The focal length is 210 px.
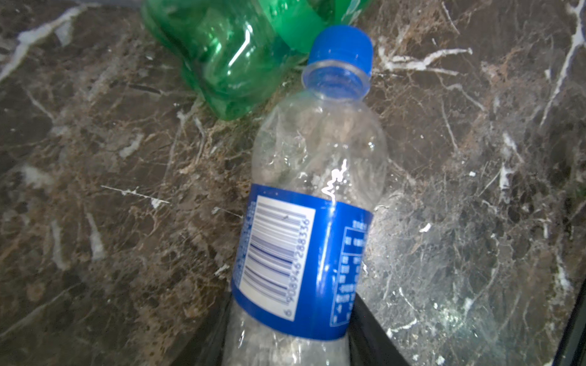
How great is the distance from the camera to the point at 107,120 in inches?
4.46

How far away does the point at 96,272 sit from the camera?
0.106 meters

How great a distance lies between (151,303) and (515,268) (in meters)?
0.251

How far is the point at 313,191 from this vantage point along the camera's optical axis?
0.234 feet

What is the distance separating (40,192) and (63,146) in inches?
0.97

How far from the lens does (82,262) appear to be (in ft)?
0.345

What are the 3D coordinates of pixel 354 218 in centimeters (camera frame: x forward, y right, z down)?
(7.2, 2.1, 1.1)

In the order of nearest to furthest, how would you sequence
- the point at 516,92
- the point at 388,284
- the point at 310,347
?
1. the point at 310,347
2. the point at 388,284
3. the point at 516,92

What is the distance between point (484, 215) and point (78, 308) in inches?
10.30

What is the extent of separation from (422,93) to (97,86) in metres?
0.210

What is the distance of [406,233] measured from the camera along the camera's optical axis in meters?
0.145

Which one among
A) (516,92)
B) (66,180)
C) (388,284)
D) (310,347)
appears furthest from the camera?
(516,92)

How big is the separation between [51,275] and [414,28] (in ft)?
0.886

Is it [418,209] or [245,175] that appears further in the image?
[418,209]

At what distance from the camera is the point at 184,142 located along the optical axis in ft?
0.396

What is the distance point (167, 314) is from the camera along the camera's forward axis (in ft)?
0.364

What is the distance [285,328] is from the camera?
66 millimetres

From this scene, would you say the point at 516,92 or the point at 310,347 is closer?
the point at 310,347

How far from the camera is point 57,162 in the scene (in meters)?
0.107

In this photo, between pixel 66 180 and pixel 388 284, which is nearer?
pixel 66 180

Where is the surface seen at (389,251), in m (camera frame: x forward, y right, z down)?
(0.141, 0.065, 0.043)

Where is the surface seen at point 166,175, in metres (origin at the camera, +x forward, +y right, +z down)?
(0.117, -0.072, -0.004)

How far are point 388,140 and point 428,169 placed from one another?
3.6 cm
